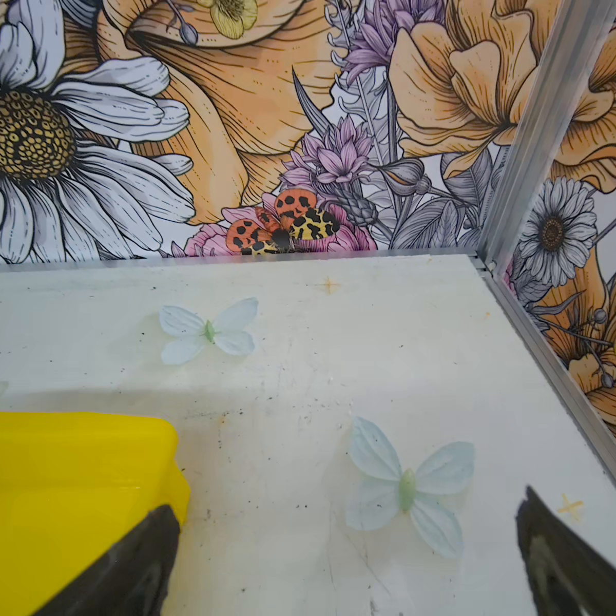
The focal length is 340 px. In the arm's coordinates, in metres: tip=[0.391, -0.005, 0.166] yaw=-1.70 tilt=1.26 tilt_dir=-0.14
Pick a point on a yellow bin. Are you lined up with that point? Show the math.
Yellow bin: at (3, 497)
Going straight down, the gripper lands: below the image
Error right in the image ≈ -0.231 m
Error up in the image ≈ 0.060 m
Image right, in the arm's axes = (cos(yaw), sin(yaw)) = (cos(-1.70), sin(-1.70)) = (-0.129, -0.992)
Image up, in the arm's axes = (-sin(yaw), cos(yaw)) = (0.992, -0.129)
Move = error right × image right + error up × image up = -0.231 × (-0.129, -0.992) + 0.060 × (0.992, -0.129) = (0.089, 0.221) m
New position = tip + move = (0.391, -0.005) + (0.089, 0.221) = (0.480, 0.216) m
Length of the move = √(0.089² + 0.221²) = 0.238 m
Lined up (within 0.02 m)? 0.238 ≥ 0.02, so no
